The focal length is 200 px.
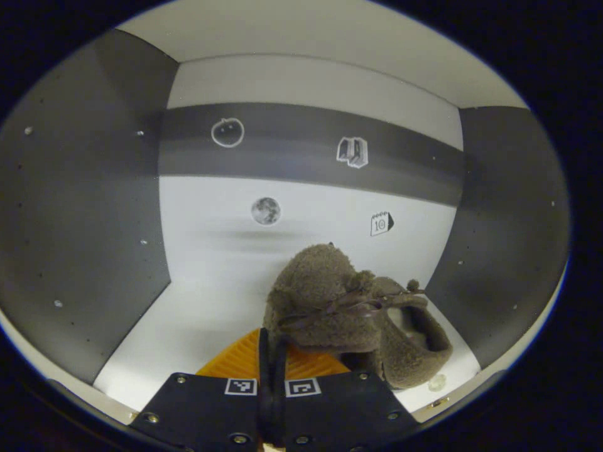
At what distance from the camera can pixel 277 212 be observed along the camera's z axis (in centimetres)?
28.0

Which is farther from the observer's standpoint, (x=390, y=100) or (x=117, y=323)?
(x=390, y=100)

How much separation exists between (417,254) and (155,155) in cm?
47.9

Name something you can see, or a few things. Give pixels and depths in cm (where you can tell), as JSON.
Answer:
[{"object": "fuzzy brown shoe", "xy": [326, 301]}, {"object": "back wall", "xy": [304, 208], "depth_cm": 28.3}]

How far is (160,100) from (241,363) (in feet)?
1.137

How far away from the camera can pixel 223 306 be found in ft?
0.899

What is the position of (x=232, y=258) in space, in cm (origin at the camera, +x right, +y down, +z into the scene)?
(-10.7, 5.9, 29.7)

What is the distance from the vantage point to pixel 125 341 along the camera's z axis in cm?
14.2

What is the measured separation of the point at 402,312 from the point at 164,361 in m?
0.346

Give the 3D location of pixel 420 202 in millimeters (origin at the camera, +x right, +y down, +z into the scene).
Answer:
(207, -45, 299)

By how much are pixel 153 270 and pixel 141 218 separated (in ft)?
0.331

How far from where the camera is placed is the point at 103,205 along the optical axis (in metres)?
0.130

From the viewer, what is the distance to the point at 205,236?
279mm

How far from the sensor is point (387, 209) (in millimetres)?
298

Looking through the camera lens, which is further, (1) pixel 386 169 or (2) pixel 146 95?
(1) pixel 386 169

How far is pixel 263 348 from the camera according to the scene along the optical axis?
9.3 cm

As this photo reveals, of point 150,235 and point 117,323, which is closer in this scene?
point 117,323

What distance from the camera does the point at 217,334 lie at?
0.214 metres
